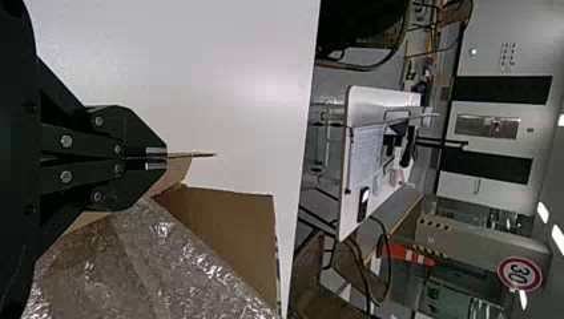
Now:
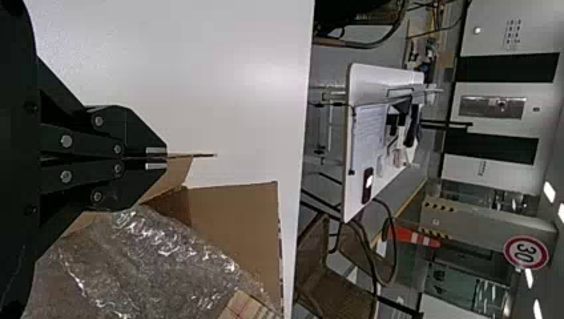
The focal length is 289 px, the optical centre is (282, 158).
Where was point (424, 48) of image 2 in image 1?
[422, 68]
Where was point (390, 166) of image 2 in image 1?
[386, 185]
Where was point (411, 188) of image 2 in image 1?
[407, 204]
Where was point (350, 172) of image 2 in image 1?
[346, 191]
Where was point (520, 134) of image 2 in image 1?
[515, 154]
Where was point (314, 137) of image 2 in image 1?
[312, 154]
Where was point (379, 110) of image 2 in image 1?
[377, 131]
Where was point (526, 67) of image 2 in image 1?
[520, 89]
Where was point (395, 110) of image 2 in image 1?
[392, 131]
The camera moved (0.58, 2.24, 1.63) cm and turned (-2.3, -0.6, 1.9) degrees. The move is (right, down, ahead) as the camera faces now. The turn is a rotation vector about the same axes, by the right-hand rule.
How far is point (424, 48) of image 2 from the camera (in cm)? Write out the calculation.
In image 1: (422, 68)
Lens distortion: small
Without the rotation = (422, 68) rotated by (2.3, 0.6, -1.9) degrees = (424, 50)
Shift in y = 50 - 48 = 2 px, too small to triangulate
Depth ≈ 439.5 cm
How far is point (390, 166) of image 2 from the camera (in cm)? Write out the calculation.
In image 1: (386, 185)
Lens distortion: small
Without the rotation = (386, 185) rotated by (2.3, 0.6, -1.9) degrees = (390, 170)
Shift in y = 170 - 166 = 4 px, too small to triangulate
Depth ≈ 151.4 cm
